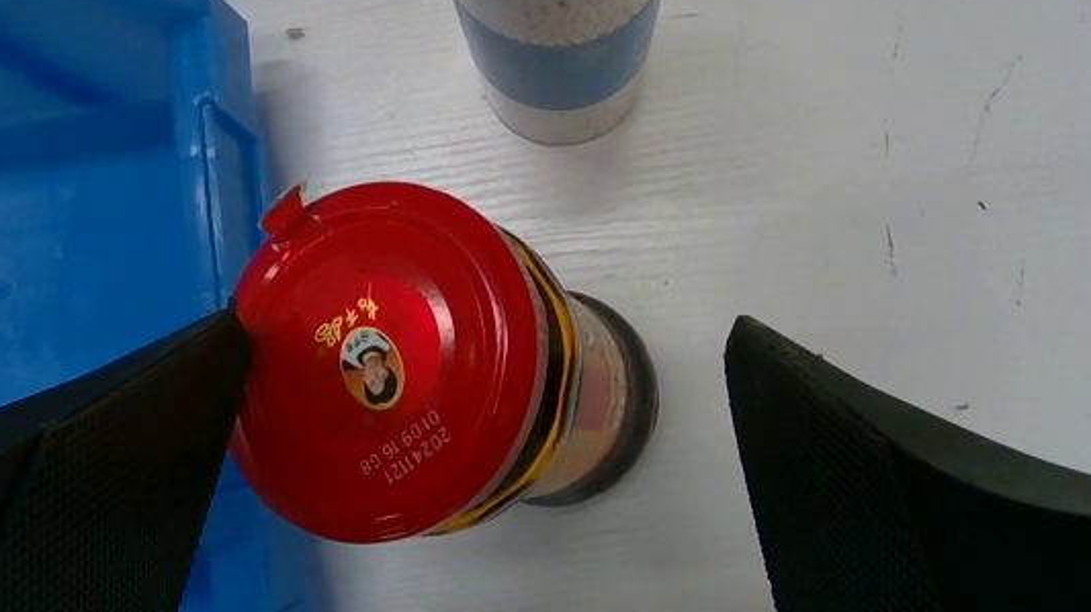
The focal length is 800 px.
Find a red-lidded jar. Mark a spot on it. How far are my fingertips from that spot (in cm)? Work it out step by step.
Where the fingertips would meet: at (484, 334), depth ≈ 14.9 cm
Red-lidded jar: at (432, 387), depth ≈ 13.6 cm
Ahead = object depth - fingertip depth = 13.6 - 14.9 = -1.3 cm
Right of the fingertips ≈ -0.8 cm
Down from the fingertips ≈ 0.8 cm
Straight-line distance = sqrt(ahead^2 + right^2 + down^2) = sqrt((-1.3)^2 + (-0.8)^2 + 0.8^2) = 1.7 cm
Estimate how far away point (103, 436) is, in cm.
10.0
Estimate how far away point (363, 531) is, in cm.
13.7
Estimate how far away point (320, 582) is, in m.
0.271
